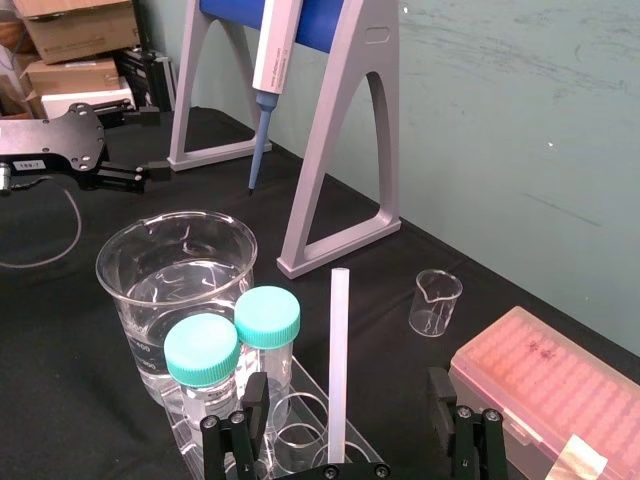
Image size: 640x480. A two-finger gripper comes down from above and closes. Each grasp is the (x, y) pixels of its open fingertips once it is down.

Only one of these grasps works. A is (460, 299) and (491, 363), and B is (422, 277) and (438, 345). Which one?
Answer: B

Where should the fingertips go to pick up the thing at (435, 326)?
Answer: [[398, 297], [465, 320]]

